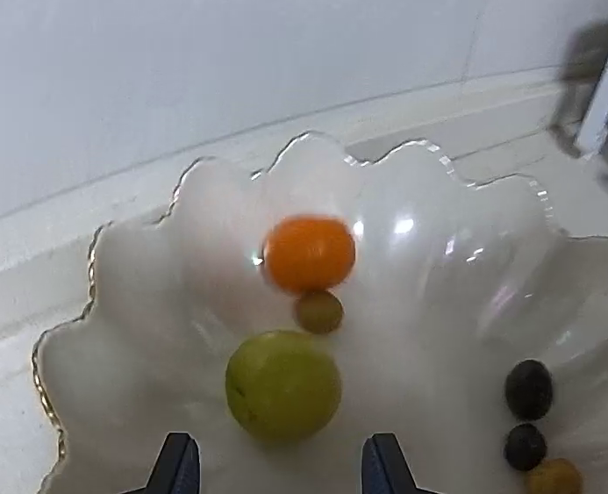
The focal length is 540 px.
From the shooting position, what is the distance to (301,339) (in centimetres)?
21.7

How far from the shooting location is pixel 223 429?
225mm

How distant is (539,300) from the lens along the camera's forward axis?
0.27 m

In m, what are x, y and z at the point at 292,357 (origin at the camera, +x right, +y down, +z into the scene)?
(-0.004, 0.043, 0.208)

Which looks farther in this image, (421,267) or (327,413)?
(421,267)

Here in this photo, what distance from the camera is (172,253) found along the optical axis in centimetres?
24.5

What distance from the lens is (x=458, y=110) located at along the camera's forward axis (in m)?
0.39

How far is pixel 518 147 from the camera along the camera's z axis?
0.44m

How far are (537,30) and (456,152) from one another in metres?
0.13

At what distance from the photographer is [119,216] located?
10.87 inches

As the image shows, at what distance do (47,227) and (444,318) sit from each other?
0.21 metres

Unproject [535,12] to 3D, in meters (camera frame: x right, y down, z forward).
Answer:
(0.185, -0.192, 0.376)

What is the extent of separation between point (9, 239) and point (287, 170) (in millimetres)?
149

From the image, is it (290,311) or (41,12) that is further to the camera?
(290,311)

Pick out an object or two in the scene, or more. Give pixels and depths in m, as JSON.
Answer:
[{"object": "yellow-brown fruit", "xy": [552, 490], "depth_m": 0.199}, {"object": "small brown fruit", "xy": [318, 310], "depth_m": 0.267}, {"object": "orange", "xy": [311, 253], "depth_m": 0.263}, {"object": "white scalloped bowl", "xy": [594, 286], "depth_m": 0.253}, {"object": "green fruit", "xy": [282, 384], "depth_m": 0.203}]

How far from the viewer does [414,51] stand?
0.34 m

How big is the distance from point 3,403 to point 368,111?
0.28m

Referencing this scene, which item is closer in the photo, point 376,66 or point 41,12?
point 41,12
